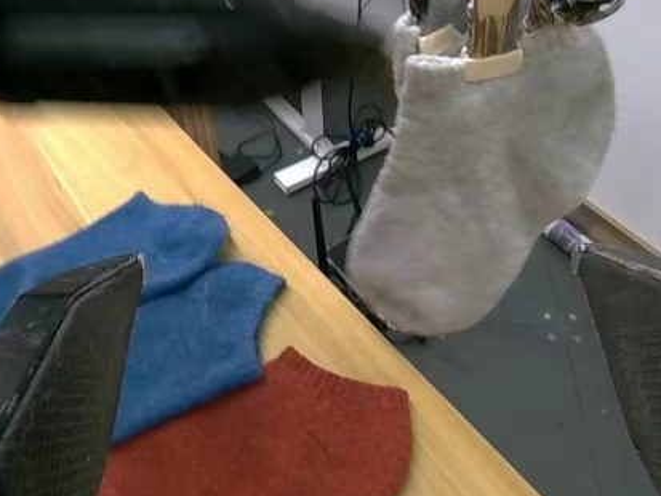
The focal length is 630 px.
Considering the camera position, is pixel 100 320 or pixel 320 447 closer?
pixel 100 320

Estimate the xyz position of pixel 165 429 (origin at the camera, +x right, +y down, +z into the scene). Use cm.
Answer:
(-8.2, 9.0, 31.2)

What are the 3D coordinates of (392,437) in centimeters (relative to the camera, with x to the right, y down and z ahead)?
(3.0, 9.2, 31.2)

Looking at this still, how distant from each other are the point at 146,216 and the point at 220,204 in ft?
0.17

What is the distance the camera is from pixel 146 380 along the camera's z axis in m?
0.33

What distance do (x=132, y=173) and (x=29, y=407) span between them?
0.42 m

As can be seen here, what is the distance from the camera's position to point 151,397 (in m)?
0.32

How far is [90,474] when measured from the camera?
0.08 metres

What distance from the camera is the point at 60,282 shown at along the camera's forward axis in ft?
0.27

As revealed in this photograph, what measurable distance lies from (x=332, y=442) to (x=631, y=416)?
0.23 metres

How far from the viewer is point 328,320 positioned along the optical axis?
0.36 m

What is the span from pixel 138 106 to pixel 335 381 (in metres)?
0.25

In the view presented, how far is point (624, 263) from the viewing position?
0.09 m

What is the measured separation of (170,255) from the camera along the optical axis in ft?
1.28

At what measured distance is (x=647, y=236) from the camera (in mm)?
1192

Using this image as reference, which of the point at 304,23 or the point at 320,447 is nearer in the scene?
the point at 304,23

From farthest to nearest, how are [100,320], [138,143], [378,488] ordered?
1. [138,143]
2. [378,488]
3. [100,320]

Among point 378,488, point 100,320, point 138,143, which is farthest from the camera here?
point 138,143

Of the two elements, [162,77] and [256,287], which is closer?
[162,77]

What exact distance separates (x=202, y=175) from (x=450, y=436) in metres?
0.25

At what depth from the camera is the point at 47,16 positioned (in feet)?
0.33

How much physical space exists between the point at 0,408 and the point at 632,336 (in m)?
0.08

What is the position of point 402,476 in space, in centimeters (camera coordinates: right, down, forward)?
(3.4, 10.7, 30.2)
